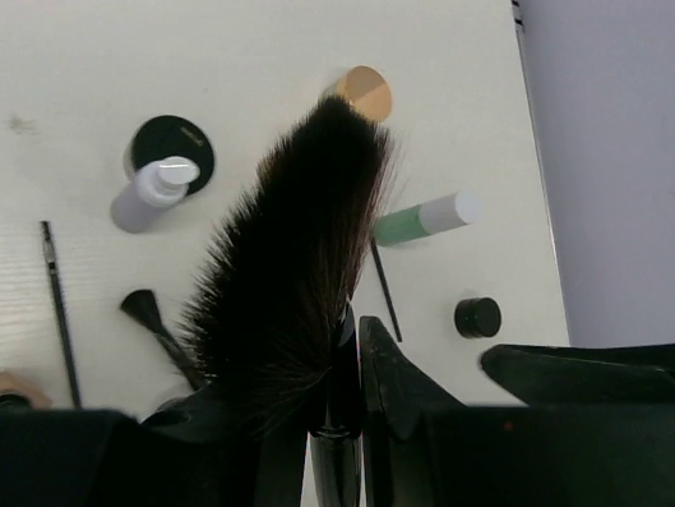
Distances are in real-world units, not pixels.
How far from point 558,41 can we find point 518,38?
6.1cm

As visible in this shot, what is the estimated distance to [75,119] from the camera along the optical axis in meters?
0.364

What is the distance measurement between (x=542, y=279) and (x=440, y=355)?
22.3cm

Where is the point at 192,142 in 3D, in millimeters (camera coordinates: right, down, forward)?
(-109, -83, 382)

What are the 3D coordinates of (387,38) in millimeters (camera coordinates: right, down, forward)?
(56, -238, 558)

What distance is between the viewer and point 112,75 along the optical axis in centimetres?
38.3

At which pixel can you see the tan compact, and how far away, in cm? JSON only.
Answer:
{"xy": [369, 84], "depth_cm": 46.8}

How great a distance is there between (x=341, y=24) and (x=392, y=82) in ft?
0.264

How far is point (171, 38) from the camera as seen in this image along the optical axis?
414mm

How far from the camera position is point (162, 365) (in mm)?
371

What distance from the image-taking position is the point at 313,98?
1.599 ft

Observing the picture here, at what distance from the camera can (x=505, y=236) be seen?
0.629 m

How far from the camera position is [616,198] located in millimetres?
676

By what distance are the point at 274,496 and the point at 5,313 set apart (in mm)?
316

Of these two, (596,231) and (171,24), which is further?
(596,231)

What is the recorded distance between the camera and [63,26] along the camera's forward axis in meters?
0.369

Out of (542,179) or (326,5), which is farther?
(542,179)

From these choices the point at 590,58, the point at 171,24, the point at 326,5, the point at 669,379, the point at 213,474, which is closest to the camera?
the point at 213,474
